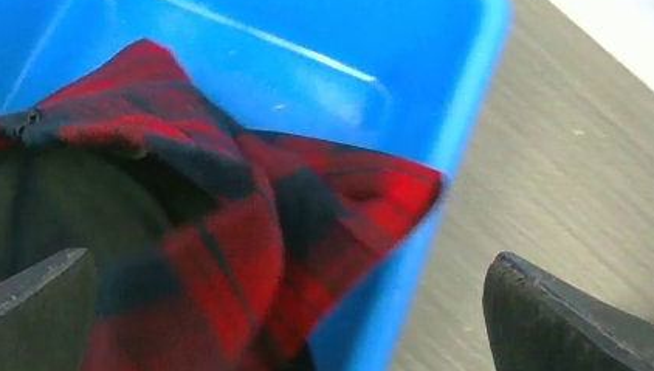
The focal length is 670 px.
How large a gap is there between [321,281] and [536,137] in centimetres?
26.1

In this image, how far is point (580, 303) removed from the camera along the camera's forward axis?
110mm

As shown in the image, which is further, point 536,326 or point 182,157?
point 182,157

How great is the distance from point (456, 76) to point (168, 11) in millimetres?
225

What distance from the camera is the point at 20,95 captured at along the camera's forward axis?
0.439 meters

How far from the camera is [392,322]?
309 millimetres

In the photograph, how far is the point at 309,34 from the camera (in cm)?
46.7

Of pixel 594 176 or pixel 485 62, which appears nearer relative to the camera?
pixel 485 62

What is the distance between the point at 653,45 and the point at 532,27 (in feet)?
0.292

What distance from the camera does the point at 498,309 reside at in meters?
0.140

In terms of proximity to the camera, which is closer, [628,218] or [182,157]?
[182,157]

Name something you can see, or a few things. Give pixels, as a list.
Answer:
- skirt (161,207)

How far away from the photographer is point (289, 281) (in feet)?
0.974

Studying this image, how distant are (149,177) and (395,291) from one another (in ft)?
0.405

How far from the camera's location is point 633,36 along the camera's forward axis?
1.679 feet

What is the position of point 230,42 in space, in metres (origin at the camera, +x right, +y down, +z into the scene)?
(-0.069, -0.101, 0.474)

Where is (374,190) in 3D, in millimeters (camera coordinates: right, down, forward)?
(20, 2, 295)

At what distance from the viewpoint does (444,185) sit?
29.5 centimetres
